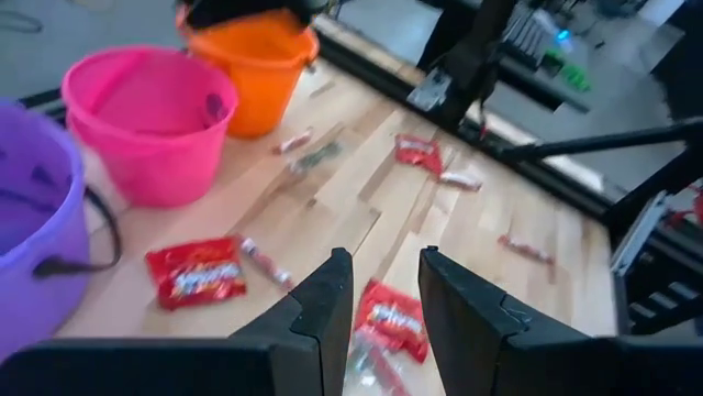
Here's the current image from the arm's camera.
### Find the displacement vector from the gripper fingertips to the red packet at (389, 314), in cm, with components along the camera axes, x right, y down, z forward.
[2.8, 10.3, 27.7]

